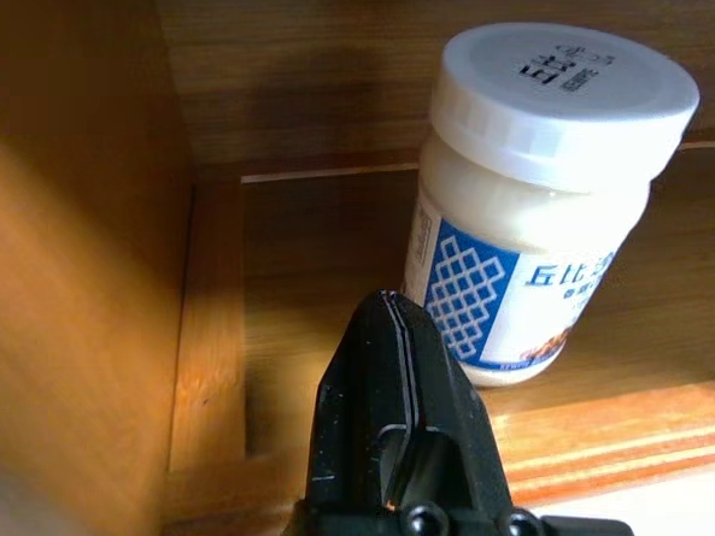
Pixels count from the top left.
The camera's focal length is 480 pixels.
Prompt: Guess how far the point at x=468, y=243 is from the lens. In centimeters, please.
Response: 12.2cm or so.

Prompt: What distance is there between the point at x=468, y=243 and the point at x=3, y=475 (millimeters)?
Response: Roughly 103mm.

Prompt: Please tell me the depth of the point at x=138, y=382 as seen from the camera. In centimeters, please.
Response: 11.1cm or so.

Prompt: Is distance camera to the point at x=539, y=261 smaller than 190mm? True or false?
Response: true

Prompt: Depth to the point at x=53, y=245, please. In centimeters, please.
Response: Estimated at 9.0cm.

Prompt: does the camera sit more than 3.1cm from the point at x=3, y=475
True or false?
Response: true

